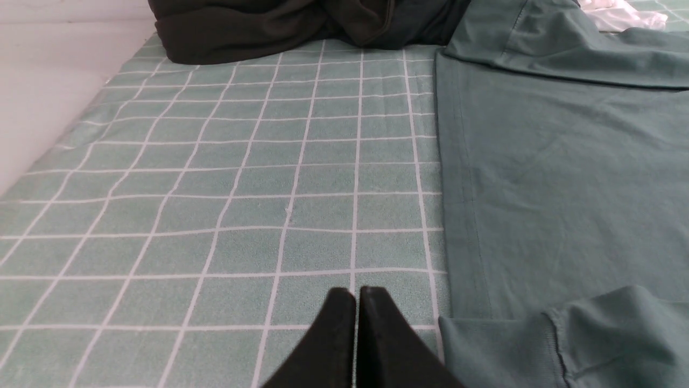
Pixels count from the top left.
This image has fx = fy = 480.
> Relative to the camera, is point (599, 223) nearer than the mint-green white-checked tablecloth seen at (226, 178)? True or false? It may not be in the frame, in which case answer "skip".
true
